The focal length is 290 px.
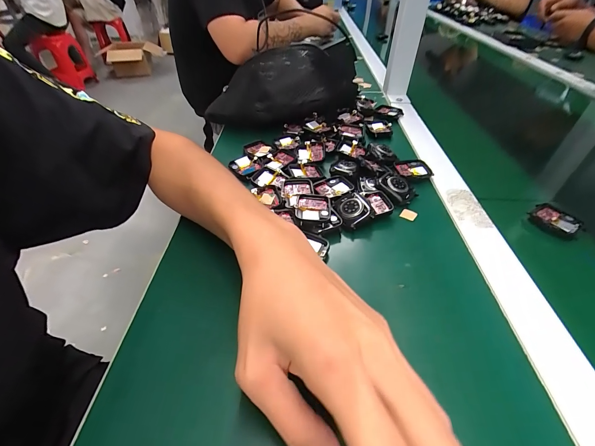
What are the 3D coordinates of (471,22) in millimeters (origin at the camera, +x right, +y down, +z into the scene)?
(697, -802, 1146)

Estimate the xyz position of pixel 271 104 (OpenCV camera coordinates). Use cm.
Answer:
(-3.9, -17.8, 43.2)

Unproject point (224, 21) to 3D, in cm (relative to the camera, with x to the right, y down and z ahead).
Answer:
(-18.7, -51.8, 73.5)

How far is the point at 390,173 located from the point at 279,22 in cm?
66.8

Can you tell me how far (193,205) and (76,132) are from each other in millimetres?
114

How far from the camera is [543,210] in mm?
315

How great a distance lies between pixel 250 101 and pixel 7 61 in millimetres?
288

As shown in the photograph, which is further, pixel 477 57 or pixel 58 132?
pixel 477 57

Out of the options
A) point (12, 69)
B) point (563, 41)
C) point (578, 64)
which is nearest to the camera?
point (12, 69)

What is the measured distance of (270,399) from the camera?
148 mm

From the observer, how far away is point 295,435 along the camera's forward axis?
145 millimetres

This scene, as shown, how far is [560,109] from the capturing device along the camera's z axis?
1053 millimetres

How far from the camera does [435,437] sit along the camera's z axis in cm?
12.2

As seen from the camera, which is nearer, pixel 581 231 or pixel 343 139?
pixel 581 231

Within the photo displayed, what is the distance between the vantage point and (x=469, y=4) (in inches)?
52.20

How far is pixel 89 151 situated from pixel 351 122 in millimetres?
343

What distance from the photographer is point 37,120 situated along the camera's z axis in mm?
219

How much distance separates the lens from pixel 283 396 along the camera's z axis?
0.487 feet

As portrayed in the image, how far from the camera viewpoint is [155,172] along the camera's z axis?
0.983 feet

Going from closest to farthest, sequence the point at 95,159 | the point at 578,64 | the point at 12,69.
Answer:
1. the point at 12,69
2. the point at 95,159
3. the point at 578,64

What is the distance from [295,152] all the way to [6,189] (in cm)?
29.1

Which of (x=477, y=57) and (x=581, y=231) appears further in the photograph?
(x=477, y=57)

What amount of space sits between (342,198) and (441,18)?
1.60 metres
